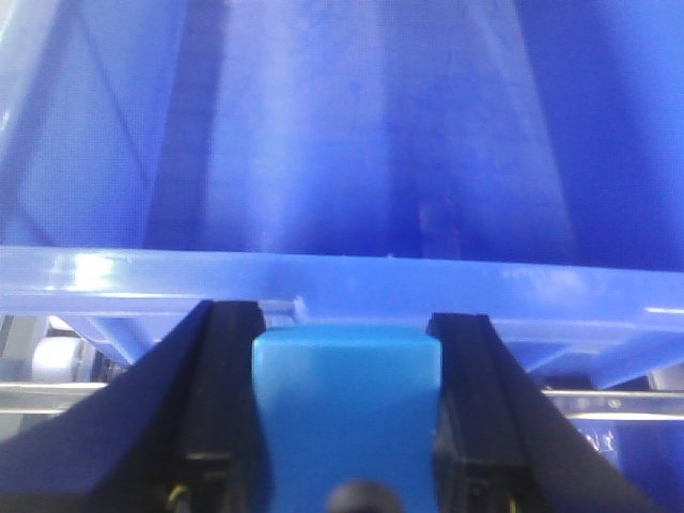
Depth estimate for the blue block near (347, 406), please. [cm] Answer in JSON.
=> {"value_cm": 9.2}
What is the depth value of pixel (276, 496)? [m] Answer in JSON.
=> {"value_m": 0.091}
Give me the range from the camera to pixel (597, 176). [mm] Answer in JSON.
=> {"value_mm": 373}
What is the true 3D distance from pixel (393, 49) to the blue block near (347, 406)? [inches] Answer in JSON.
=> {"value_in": 16.8}
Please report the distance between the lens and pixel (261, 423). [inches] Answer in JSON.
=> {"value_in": 3.6}
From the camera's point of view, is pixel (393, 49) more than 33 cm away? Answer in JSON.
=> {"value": true}
